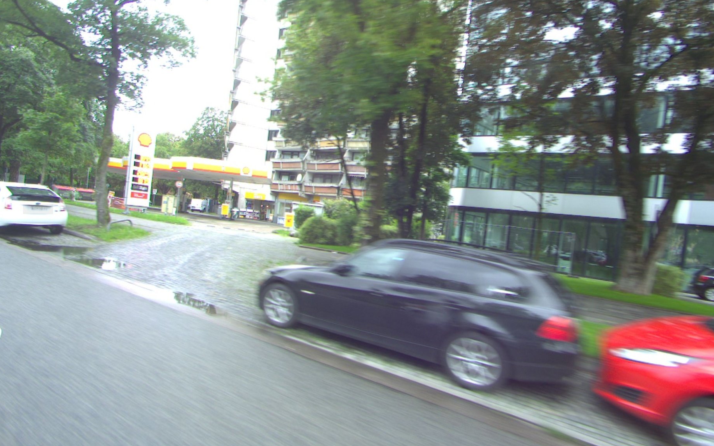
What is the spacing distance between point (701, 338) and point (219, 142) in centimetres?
6961

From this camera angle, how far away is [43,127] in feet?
54.5

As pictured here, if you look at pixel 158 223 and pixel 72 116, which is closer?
pixel 72 116

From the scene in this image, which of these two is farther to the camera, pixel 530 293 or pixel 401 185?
pixel 401 185

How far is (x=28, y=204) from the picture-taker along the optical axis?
455 inches

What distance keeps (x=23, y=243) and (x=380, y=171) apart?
9.85 metres

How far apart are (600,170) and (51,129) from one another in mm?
26794

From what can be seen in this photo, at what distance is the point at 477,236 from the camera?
95.1ft

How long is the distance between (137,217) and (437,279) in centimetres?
2234

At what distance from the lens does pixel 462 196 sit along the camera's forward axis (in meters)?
25.1

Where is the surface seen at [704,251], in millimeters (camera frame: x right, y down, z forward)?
(19146, 1499, 20889)

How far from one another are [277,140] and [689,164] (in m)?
46.4

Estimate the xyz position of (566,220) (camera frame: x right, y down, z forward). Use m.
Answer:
(12.00, -0.14, 21.89)

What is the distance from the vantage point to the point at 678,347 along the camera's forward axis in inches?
129

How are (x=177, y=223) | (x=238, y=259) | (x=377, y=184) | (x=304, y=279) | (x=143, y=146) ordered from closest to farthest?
(x=304, y=279) → (x=377, y=184) → (x=238, y=259) → (x=177, y=223) → (x=143, y=146)

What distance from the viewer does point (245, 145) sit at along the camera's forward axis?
5268 centimetres

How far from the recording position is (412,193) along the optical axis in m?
14.9

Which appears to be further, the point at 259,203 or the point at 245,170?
the point at 259,203

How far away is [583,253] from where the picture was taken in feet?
70.0

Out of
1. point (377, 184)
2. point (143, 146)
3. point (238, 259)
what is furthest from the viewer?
point (143, 146)

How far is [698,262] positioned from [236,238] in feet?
80.8

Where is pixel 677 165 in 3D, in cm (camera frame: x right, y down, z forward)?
(1022, -175, 1213)

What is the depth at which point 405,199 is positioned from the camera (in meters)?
14.6
